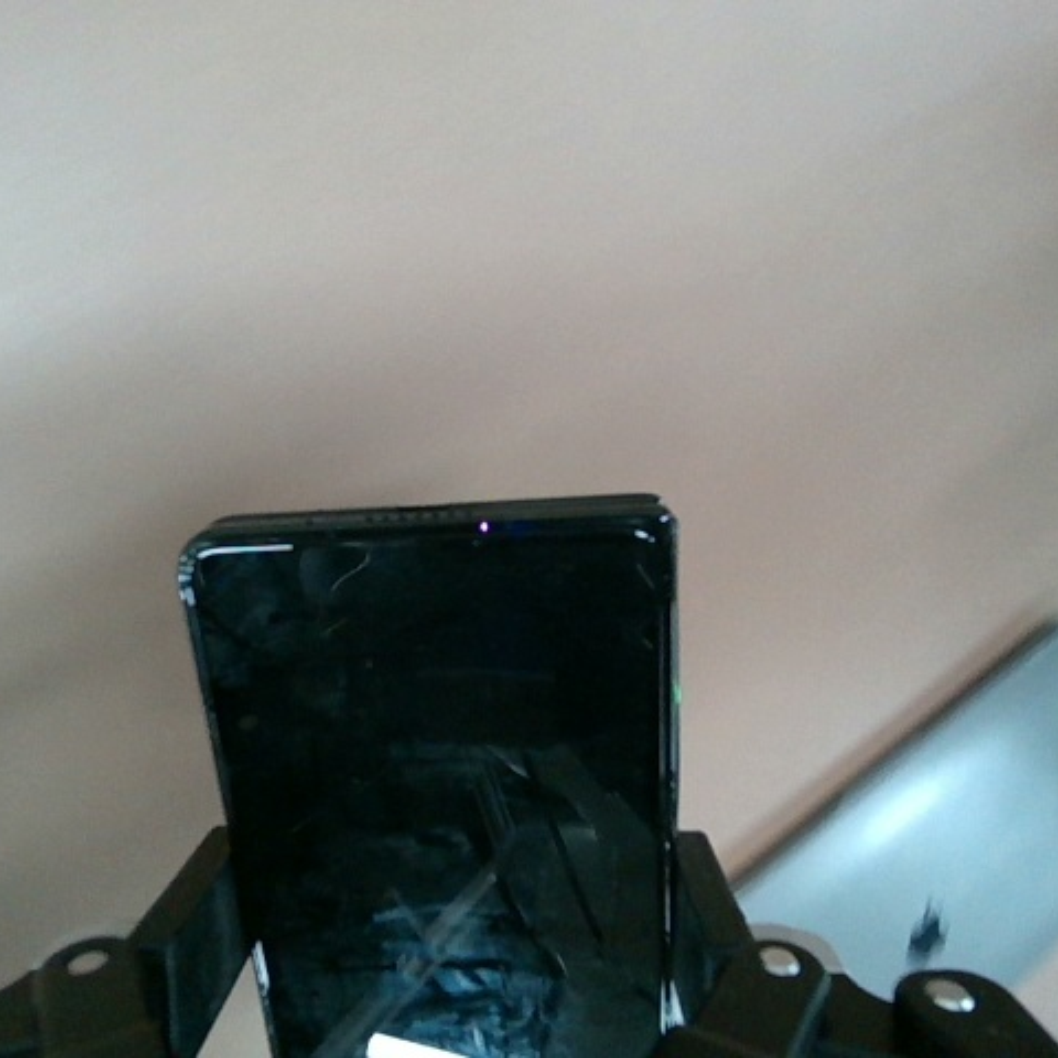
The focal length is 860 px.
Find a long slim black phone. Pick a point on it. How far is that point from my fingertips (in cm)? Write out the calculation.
Where the fingertips would meet: pixel (458, 861), depth ≈ 16.4 cm
Long slim black phone: pixel (439, 684), depth ≈ 13.1 cm
Forward = object depth - fingertip depth = 13.1 - 16.4 = -3.3 cm
Right of the fingertips ≈ -0.1 cm
Down from the fingertips ≈ -4.0 cm
Total distance = √(forward² + right² + down²) = √((-3.3)² + (-0.1)² + (-4.0)²) = 5.2 cm
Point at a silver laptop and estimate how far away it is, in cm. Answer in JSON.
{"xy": [957, 858], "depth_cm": 45.2}
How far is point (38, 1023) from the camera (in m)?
0.099
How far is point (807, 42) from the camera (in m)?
0.302
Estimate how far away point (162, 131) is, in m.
0.217
